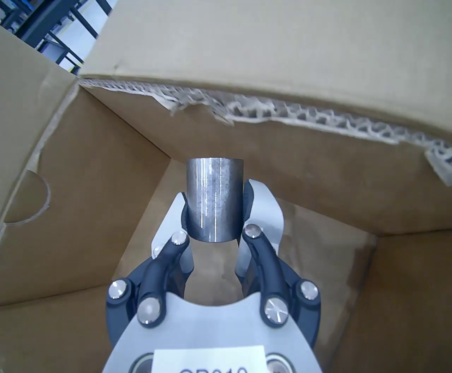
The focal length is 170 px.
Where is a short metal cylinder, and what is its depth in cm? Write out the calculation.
Position in the image: (215, 183)
Opposite edges: (213, 242), (215, 157)
Span in pixels = sqrt((215 - 213)^2 + (242 - 157)^2) = 85 px
True span ≈ 5.0 cm
Distance from the camera = focal length * true span / span in pixels = 170 * 5.0 / 85 = 10.0 cm
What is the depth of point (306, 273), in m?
0.184
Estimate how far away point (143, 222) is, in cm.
26.6
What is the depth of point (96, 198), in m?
0.207
